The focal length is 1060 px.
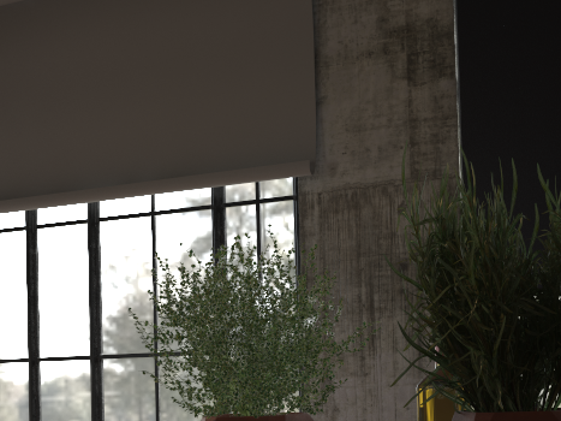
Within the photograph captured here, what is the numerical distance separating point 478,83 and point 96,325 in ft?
11.0

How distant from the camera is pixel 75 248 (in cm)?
824

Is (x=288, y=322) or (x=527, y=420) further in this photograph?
(x=288, y=322)

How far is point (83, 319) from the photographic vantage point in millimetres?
8126

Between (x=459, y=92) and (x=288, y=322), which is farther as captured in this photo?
(x=459, y=92)

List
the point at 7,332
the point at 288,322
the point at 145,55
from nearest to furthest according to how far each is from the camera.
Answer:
the point at 288,322
the point at 145,55
the point at 7,332

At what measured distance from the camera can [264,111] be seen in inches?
291

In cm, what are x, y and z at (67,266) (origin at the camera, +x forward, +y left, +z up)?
(826, 163, -43)

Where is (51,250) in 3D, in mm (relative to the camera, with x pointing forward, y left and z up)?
(8354, 1778, -319)

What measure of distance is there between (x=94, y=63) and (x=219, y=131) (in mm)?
1258

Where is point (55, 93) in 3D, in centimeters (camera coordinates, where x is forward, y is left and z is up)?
(833, 170, 88)

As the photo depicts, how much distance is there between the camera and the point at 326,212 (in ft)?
23.4

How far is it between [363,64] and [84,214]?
2521 millimetres

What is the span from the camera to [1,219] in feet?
28.3

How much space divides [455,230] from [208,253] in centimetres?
687

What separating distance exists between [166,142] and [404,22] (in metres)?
1.92

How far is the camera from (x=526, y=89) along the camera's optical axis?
6579mm

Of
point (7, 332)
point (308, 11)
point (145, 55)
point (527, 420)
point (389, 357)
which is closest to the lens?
point (527, 420)

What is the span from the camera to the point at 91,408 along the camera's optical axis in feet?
26.2

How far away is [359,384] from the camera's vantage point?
685cm

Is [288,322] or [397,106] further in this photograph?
[397,106]

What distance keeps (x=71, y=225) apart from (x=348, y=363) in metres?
2.62

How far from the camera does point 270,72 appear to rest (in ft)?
24.3
